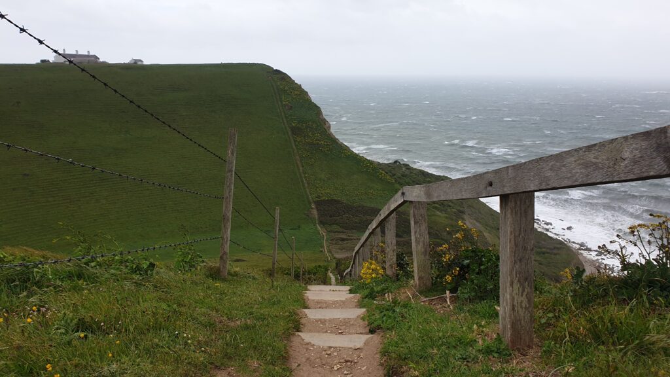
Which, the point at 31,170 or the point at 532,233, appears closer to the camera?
the point at 532,233

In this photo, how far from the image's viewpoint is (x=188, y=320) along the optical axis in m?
4.48

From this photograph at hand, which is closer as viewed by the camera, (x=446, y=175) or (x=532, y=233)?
(x=532, y=233)

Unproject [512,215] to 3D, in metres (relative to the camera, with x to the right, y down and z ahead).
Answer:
(1.22, 0.19, 3.28)

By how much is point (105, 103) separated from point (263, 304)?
2288 inches

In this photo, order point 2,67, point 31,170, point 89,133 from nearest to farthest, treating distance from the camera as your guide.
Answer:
point 31,170, point 89,133, point 2,67

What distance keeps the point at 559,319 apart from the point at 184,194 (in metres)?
41.7

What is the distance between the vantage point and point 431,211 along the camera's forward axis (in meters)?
42.9

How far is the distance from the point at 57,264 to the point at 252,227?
34.1 metres

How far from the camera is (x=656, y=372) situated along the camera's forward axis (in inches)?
92.6

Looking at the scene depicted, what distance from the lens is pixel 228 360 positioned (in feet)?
12.9

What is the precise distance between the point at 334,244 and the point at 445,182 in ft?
105

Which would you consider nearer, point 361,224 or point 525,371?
point 525,371

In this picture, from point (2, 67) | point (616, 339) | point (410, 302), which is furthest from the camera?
point (2, 67)

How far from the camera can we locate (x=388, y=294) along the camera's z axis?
21.4 feet

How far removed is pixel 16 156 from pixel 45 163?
8.03ft

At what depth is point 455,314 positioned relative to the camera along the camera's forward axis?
14.9 feet

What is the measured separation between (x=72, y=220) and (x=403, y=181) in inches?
1302

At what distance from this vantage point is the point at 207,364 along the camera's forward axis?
3752 mm

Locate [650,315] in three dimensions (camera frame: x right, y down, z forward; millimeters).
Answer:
(1949, 786, 2936)

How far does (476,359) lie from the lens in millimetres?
3340

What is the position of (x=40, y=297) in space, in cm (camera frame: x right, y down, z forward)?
(-276, 102, 445)

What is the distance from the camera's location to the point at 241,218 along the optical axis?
40906 mm
